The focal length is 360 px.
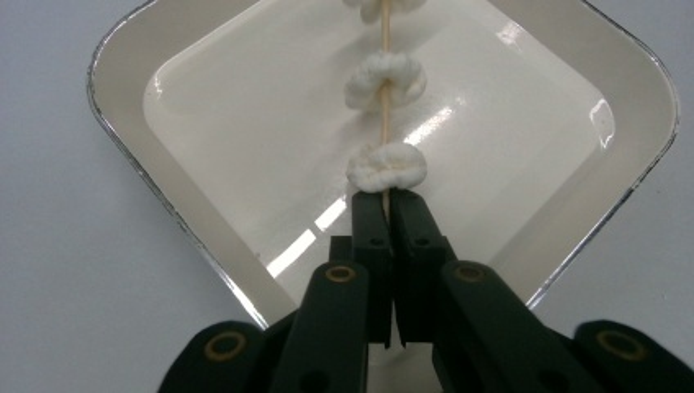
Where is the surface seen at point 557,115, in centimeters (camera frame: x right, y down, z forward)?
(7.7, -3.0, 13.0)

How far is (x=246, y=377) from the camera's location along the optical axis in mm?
52

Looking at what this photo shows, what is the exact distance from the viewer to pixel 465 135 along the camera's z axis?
0.412ft

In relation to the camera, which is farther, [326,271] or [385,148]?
[385,148]

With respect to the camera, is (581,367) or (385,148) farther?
(385,148)

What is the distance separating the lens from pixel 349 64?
0.133 m

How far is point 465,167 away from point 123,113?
4.53 inches

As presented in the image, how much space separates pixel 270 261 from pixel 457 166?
0.070 m

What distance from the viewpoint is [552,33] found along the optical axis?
0.135m

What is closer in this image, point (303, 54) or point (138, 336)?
point (138, 336)

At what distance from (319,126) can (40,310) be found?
104 mm

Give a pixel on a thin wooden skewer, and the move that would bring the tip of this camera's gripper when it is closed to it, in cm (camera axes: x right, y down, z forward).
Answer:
(385, 126), offset (0.3, -3.0, 0.1)

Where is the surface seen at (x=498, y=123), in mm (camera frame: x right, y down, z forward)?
(54, -26, 127)

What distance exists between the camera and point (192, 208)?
0.345 feet

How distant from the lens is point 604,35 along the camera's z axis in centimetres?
12.4

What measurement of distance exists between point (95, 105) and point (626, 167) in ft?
0.551

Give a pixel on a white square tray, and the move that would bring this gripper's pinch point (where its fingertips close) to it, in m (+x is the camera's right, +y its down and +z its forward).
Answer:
(573,238), offset (0.060, 0.005, -0.004)

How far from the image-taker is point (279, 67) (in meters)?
0.133

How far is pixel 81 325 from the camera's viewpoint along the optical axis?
10.6 cm
